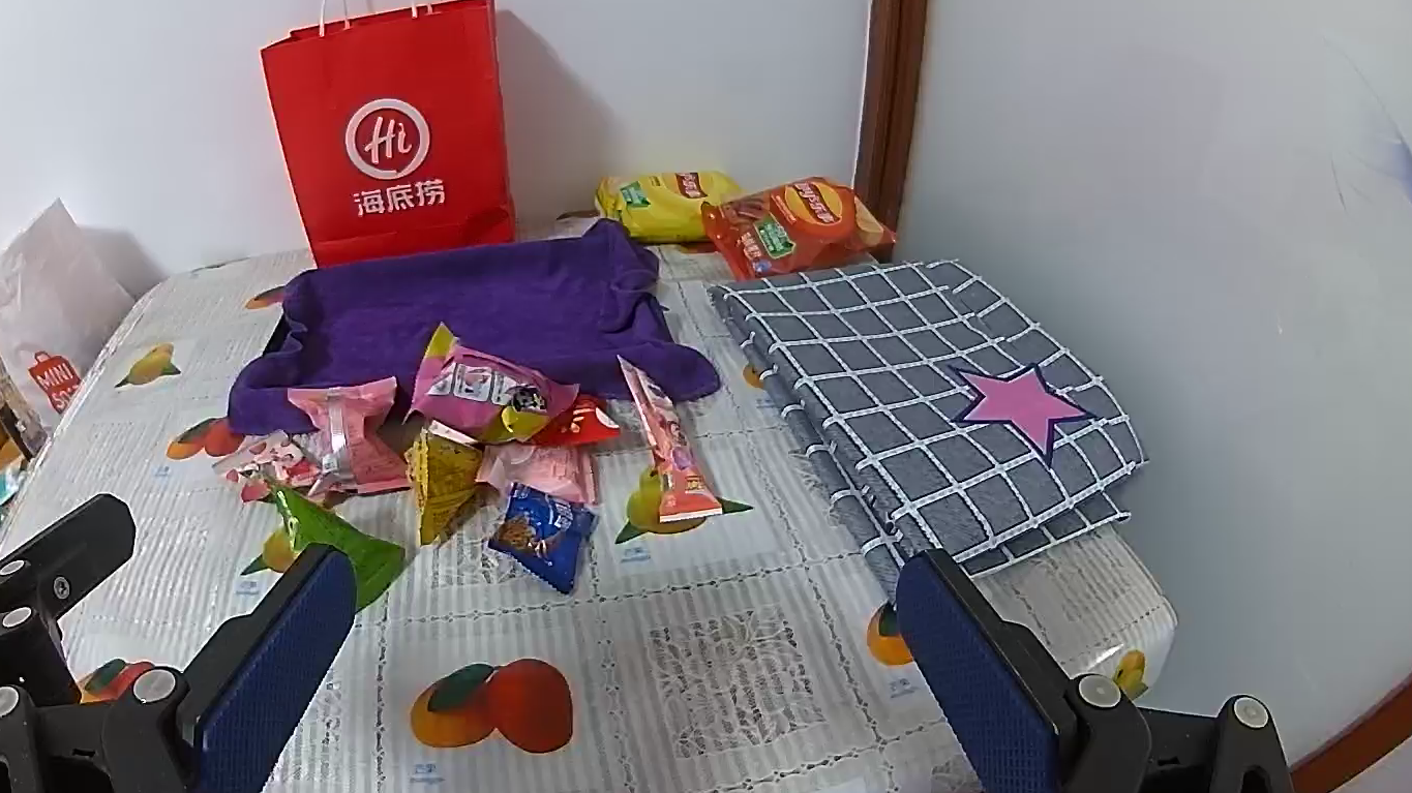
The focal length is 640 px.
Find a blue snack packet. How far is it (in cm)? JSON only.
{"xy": [542, 529], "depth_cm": 35.8}
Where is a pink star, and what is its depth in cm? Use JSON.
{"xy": [1019, 398], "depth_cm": 42.1}
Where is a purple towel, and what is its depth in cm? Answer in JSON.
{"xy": [565, 305], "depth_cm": 58.4}
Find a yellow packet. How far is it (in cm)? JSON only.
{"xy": [657, 207], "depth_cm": 67.0}
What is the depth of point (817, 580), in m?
0.345
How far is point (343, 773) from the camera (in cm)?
24.9
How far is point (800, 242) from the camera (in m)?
0.609
